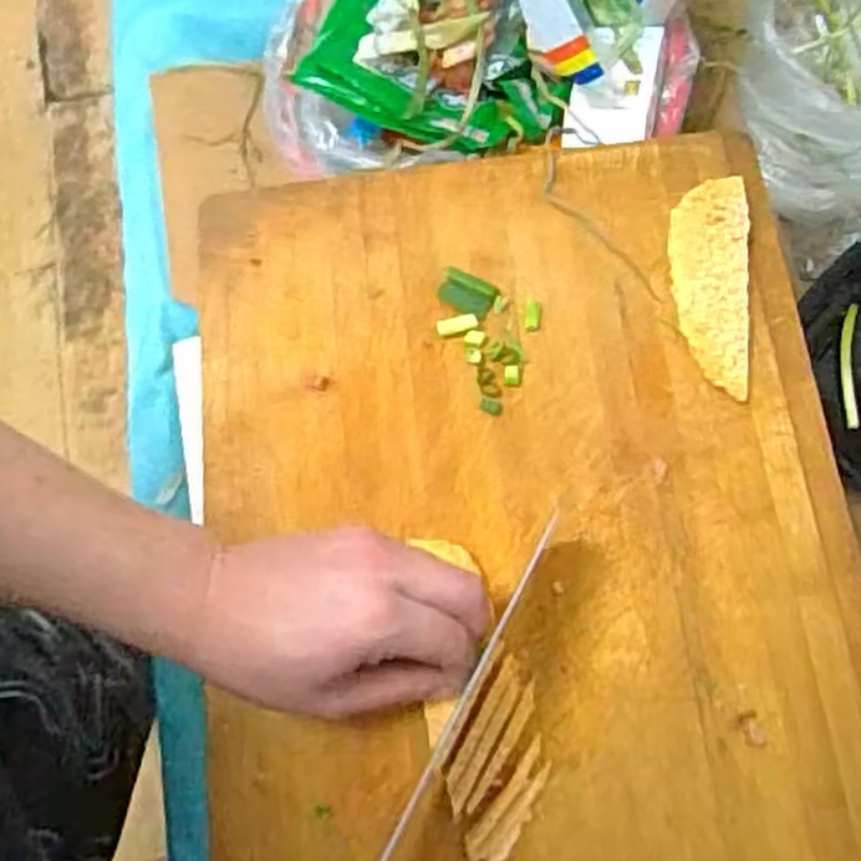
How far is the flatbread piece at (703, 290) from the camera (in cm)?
52.7
